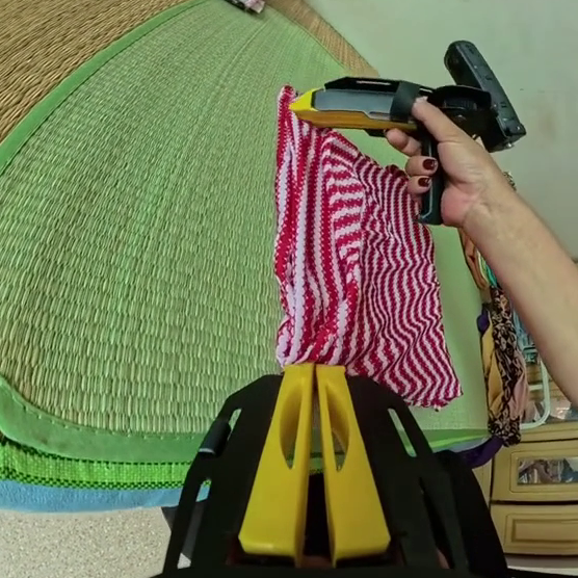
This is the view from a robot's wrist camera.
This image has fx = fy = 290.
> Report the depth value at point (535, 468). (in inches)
about 52.3 in
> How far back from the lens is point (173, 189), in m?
about 0.225 m
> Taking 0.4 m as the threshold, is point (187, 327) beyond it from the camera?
no
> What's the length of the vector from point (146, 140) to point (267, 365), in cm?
about 21.3 cm
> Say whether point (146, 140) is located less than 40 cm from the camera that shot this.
yes
